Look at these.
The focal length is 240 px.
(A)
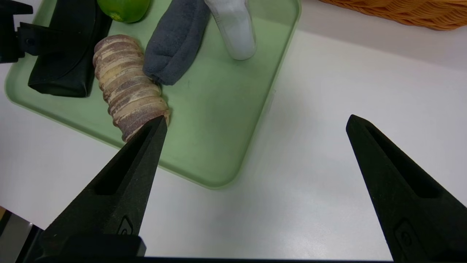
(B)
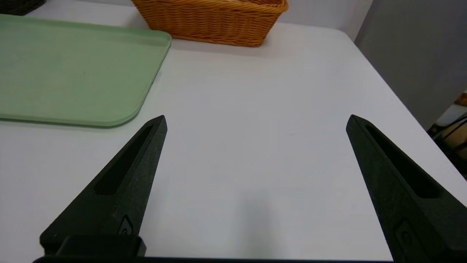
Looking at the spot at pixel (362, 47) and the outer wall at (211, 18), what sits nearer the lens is the outer wall at (211, 18).
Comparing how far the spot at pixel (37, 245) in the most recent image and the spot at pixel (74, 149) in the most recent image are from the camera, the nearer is the spot at pixel (37, 245) in the most recent image.
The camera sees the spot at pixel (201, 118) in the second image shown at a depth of 31 centimeters.
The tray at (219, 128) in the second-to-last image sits 30 centimeters from the camera.
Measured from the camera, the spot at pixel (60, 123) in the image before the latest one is 33 centimeters away.
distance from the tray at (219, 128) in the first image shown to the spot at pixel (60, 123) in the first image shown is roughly 23 centimeters
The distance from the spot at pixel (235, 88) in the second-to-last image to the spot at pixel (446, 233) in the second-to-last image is 26 centimeters.
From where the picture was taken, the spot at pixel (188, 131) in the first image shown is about 30 centimeters away.
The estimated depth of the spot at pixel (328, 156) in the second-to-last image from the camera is 27 centimeters.
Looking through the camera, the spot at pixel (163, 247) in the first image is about 29 centimeters away.
